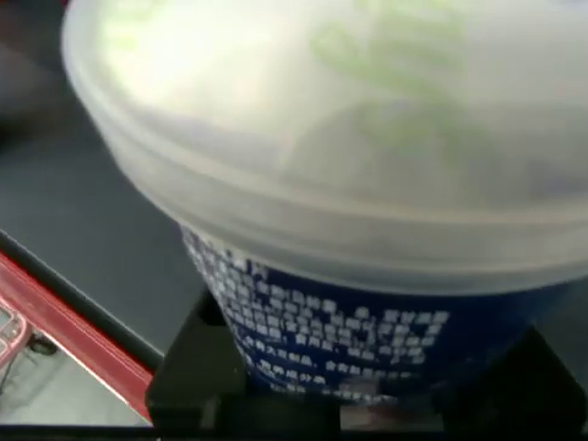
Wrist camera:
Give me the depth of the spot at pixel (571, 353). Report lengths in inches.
It's 9 inches away.
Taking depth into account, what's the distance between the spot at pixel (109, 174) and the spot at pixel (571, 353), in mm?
I get 333 millimetres.
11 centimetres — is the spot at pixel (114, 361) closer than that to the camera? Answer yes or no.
No.
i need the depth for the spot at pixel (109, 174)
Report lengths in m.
Depth: 0.31 metres.
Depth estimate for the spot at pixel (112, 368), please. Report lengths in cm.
Around 23 centimetres.
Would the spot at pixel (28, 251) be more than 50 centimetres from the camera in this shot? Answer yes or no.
No.
